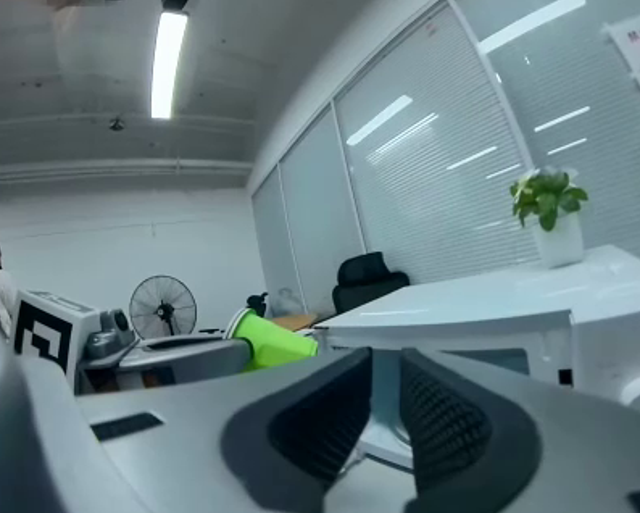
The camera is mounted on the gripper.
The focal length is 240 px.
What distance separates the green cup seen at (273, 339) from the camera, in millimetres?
approximately 225 millimetres

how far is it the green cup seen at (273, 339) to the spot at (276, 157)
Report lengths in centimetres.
approximately 268.8 centimetres

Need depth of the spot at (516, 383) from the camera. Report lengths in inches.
approximately 2.3 inches

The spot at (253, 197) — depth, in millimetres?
approximately 3415 millimetres

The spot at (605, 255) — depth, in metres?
approximately 0.177 metres

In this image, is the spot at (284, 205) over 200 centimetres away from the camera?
yes

